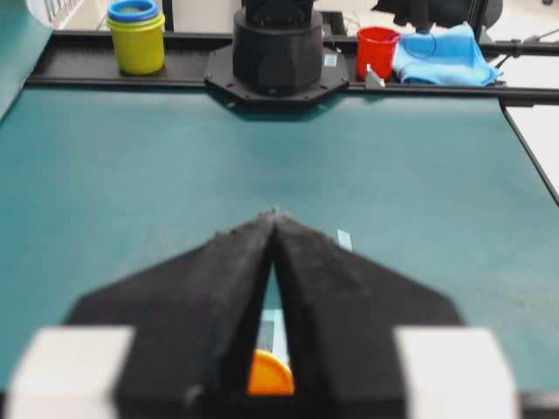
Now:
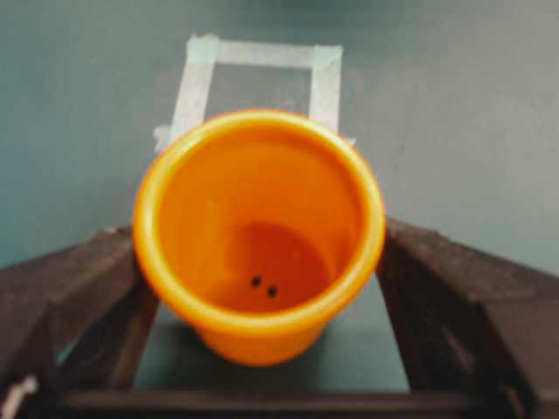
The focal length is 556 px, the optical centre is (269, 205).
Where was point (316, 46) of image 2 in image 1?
[276, 310]
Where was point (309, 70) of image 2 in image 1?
[273, 322]
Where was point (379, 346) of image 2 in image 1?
out of view
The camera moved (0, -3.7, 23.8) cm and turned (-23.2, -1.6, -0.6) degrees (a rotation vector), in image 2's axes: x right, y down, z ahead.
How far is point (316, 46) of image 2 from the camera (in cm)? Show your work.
Same point in image 1: (276, 310)
Lens distortion: small
Without the rotation = (276, 310) rotated by (23.2, 1.6, 0.6) degrees = (292, 82)
Disparity in y = 82 - 46 = 36 px
Pixels from centre = 82 - 205 = -123 px
Depth = (focal length · move down - pixels from centre · move ahead) / disparity = (556 · (-3.7) - (-123) · 23.8) / 36 = (-2057.2 - (-2927.4)) / 36 = 870.2 / 36 = 24.2 cm
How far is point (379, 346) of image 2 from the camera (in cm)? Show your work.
Same point in image 1: out of view, so can't triangulate
Depth by eye ≈ 17.1 cm
